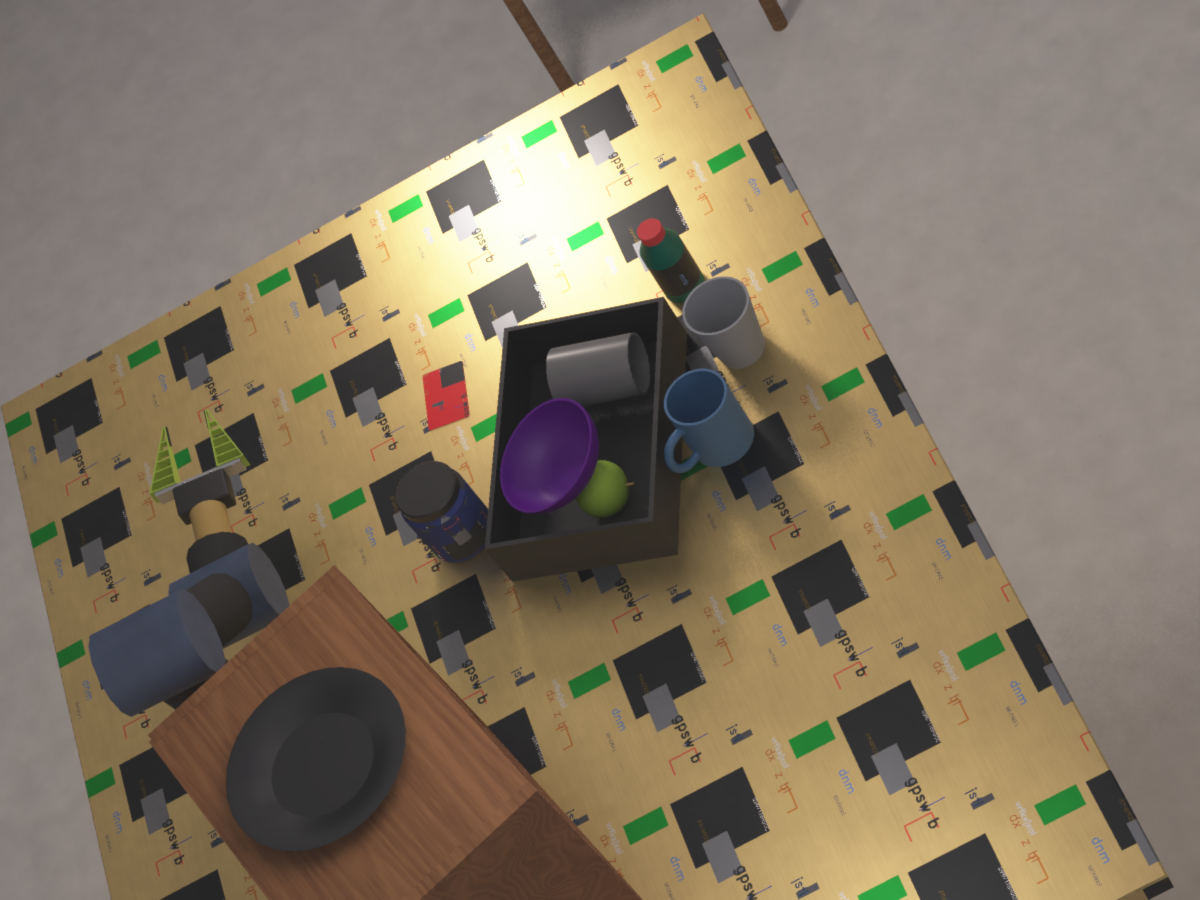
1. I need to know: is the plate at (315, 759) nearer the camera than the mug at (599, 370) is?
yes
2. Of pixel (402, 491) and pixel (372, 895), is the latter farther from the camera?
no
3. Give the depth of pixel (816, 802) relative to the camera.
8.7 ft
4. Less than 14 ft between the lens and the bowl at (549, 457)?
yes
